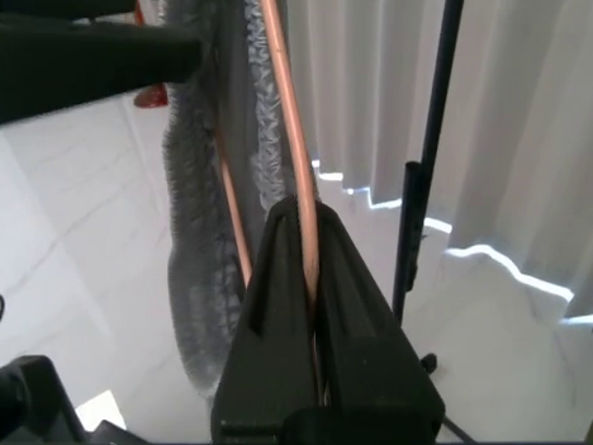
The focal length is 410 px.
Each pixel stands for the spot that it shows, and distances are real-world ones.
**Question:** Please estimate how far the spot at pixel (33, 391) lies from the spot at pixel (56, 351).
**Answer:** 944 mm

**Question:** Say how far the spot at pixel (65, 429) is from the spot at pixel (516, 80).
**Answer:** 1266 mm

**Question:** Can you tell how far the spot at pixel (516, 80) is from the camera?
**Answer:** 1138 mm

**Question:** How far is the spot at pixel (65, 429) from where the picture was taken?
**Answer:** 442 mm

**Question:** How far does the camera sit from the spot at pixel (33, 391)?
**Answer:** 464 mm

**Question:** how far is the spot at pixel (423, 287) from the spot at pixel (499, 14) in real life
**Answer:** 830 mm

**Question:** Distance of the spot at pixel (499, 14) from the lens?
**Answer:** 1071 mm

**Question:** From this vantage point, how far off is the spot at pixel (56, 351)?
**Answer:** 1258 mm

